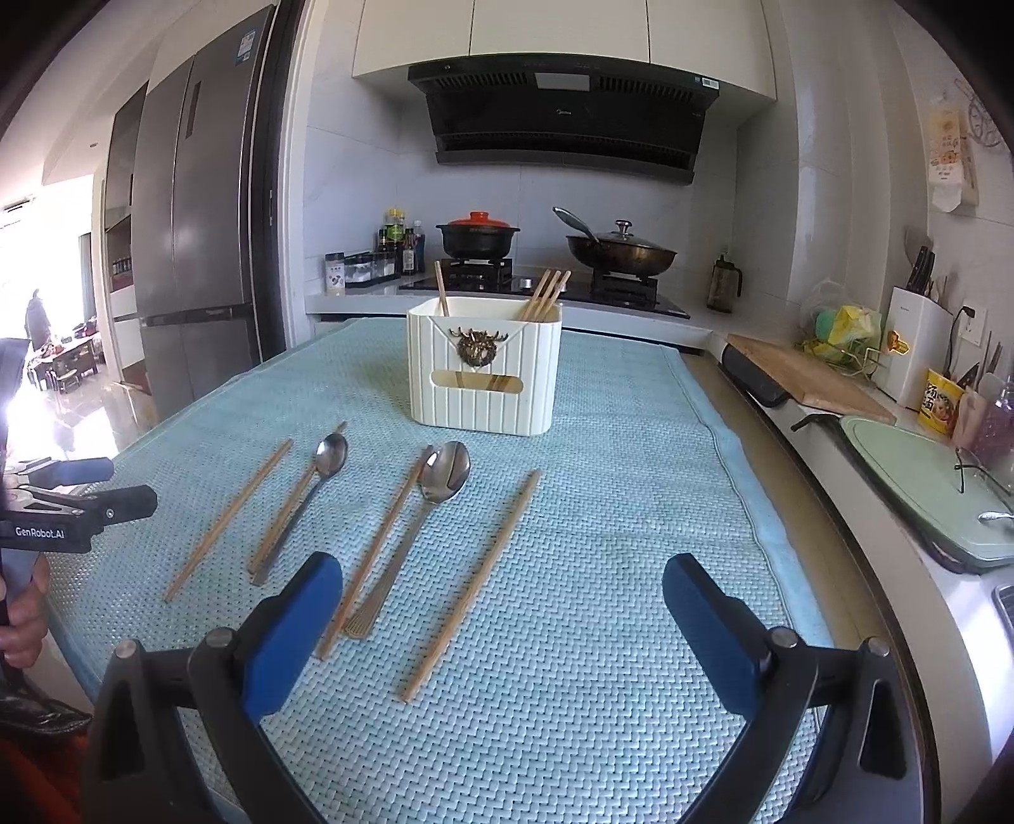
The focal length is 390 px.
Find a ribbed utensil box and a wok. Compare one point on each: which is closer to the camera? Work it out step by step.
Ribbed utensil box: at (455, 393), depth ≈ 40.3 cm
Wok: at (625, 253), depth ≈ 87.4 cm
Comparison: 40.3 < 87.4
Answer: ribbed utensil box
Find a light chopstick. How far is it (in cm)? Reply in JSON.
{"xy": [508, 527], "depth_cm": 28.7}
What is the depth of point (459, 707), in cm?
16.5
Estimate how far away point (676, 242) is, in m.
1.14
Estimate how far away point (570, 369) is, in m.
0.62
